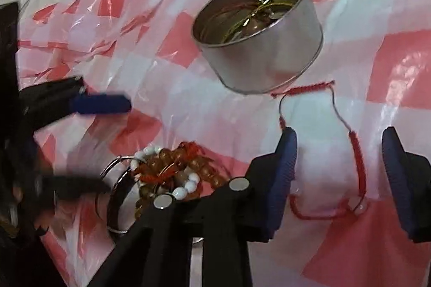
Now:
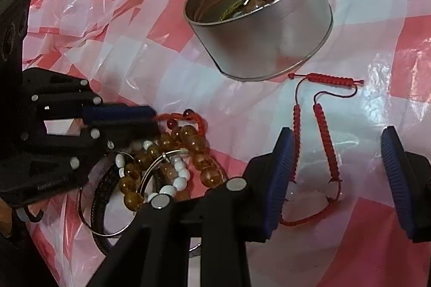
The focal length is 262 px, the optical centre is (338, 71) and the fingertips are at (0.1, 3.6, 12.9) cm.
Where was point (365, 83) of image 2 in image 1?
[349, 92]
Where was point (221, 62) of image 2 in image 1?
[225, 77]
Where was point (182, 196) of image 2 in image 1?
[191, 196]
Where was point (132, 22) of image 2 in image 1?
[140, 40]
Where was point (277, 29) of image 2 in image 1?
[274, 48]
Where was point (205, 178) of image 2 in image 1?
[213, 184]
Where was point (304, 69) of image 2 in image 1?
[298, 82]
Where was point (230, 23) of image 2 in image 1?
[233, 44]
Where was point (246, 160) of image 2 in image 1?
[248, 160]
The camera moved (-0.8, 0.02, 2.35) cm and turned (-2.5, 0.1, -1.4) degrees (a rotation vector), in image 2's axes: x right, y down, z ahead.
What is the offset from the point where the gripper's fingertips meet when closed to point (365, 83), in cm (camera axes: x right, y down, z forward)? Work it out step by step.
In image 1: (349, 92)
Lens distortion: small
Corrected for the turn = (349, 92) rotated by (2.5, -0.1, 1.4) degrees = (348, 81)
Shift in x = 348 - 365 = -17 px
Pixels from centre = 348 - 338 = 10 px
Depth = (focal length * move right - pixels from centre * move ahead) / shift = (262 * (-0.8) - 10 * 2.35) / (-17) = (-209.6 - 23.5) / (-17) = -233.1 / (-17) = 13.7 cm
Right of the camera = (x - centre x) * depth / focal length = (365 - 338) * 13.7 / 262 = 1.4 cm
Down from the camera = (y - centre y) * depth / focal length = (83 - 71) * 13.7 / 262 = 0.6 cm
Offset = (right, down, depth) - fingertips = (1.4, 0.6, 13.7) - (0.1, 3.6, 12.9) = (1.3, -3.0, 0.8) cm
Between the fingers? no
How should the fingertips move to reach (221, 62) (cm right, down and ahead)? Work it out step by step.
In image 1: (225, 77)
Lens distortion: small
Corrected for the turn = (225, 77) rotated by (2.5, -0.1, 1.4) degrees = (224, 63)
Shift in x = 224 - 221 = 3 px, too small to triangulate
Depth by eye: about 15.9 cm
Right of the camera: about -7.7 cm
Down from the camera: about -0.6 cm
Offset = (right, down, depth) - fingertips = (-7.7, -0.6, 15.9) - (0.1, 3.6, 12.9) = (-7.8, -4.2, 3.0) cm
Between the fingers? no
